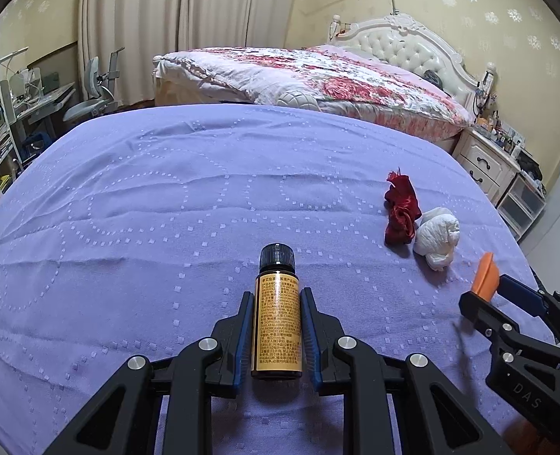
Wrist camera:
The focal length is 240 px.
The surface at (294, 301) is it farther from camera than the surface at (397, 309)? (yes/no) no
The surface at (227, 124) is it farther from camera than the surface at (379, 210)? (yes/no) yes
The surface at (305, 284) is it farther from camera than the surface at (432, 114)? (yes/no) no
